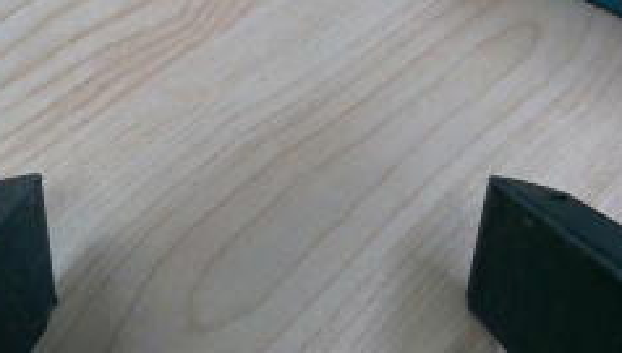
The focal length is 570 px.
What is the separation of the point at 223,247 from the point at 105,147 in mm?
32

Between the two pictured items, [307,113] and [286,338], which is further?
[307,113]

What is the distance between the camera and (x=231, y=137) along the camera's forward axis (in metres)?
0.12

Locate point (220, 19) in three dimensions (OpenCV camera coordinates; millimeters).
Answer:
(-21, -36, 132)

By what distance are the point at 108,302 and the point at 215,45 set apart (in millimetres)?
62

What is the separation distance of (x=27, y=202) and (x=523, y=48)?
0.11m

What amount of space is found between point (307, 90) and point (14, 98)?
0.204 feet

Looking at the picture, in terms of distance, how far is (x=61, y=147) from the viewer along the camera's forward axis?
110 millimetres

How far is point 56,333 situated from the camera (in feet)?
0.30

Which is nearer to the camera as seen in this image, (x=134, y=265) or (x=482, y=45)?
(x=134, y=265)

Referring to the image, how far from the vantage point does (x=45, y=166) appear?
10.7 centimetres

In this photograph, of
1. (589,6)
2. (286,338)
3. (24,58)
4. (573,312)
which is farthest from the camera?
(589,6)

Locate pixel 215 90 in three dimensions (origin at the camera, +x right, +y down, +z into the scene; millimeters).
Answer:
(-21, -18, 122)

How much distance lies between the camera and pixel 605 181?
0.12 m

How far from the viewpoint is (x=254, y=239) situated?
0.11 metres

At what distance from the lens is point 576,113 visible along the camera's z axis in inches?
5.16

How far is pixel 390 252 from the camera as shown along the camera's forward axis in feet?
0.36

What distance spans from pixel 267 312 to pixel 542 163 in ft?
0.21

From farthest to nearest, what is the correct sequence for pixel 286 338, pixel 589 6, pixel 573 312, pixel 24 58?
1. pixel 589 6
2. pixel 24 58
3. pixel 286 338
4. pixel 573 312

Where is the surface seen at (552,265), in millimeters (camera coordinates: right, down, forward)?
(32, 12, 81)

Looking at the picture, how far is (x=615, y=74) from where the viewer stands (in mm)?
138

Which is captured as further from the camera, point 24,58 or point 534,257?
point 24,58

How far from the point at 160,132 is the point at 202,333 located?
0.04m
